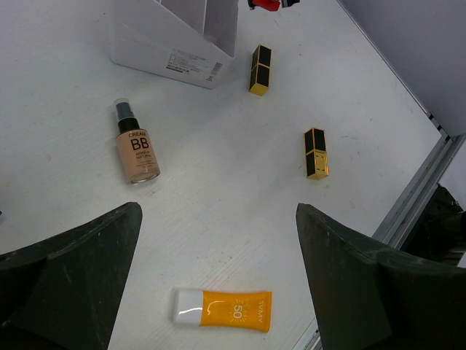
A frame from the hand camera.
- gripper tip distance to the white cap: 7.5 inches.
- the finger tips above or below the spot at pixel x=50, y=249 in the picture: Above.
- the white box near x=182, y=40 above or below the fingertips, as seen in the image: Above.
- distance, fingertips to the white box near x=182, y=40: 9.4 inches.
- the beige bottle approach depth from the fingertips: 5.6 inches.
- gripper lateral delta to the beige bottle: Left by 3.8 inches.
